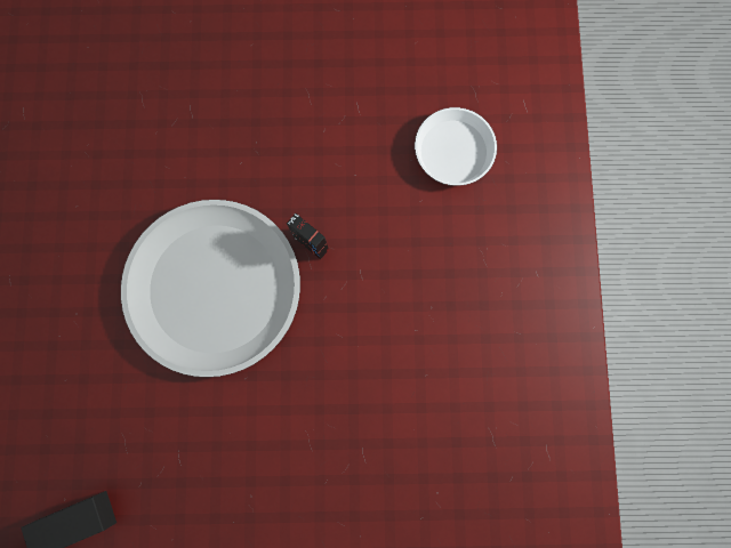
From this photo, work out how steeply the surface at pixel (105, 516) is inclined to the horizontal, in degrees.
about 89 degrees
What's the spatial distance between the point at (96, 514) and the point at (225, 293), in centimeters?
about 20.3 centimeters
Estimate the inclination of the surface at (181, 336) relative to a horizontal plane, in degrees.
about 0 degrees
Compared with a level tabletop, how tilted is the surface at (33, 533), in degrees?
about 0 degrees
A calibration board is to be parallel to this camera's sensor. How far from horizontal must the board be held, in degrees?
about 9 degrees
